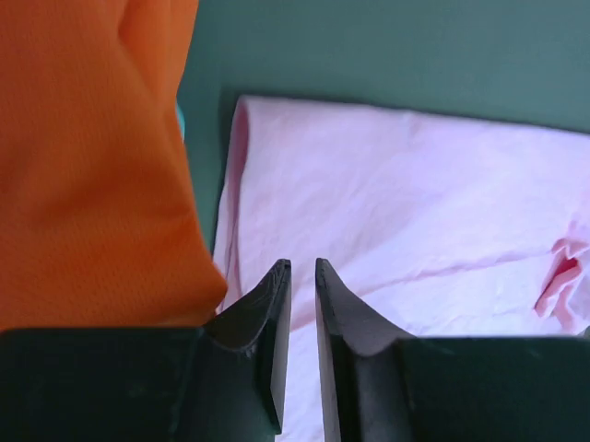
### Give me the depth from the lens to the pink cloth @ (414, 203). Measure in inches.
10.2 inches.

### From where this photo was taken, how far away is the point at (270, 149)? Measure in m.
0.192 metres.

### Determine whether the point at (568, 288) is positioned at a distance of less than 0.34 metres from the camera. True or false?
False.

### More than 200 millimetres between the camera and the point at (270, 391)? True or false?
False.

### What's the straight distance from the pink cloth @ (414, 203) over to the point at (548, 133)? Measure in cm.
14.0 centimetres.

